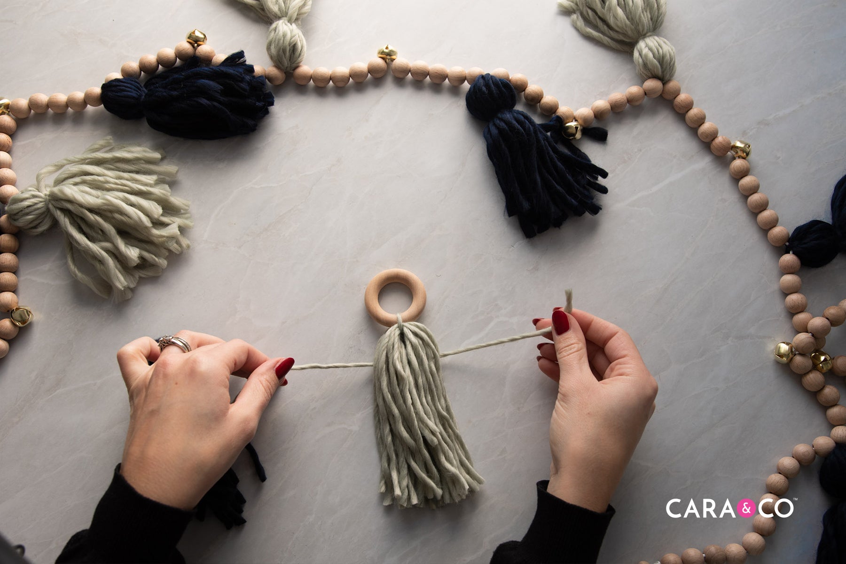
Question: Would the wooden ring seen at (384, 282) make it through a 0.79 in-wide passage? Reply YES or NO.
Answer: NO

Question: Ignore everything else; how wide is the dark blue yarn tassel seen at (194, 98)? Tell me briefly.
Answer: Looks like 2.3 in.

Question: Could you tell me how long the gray yarn tassel seen at (417, 424) is in the real world? Answer in a sentence.
Answer: I'd guess 5.3 in.

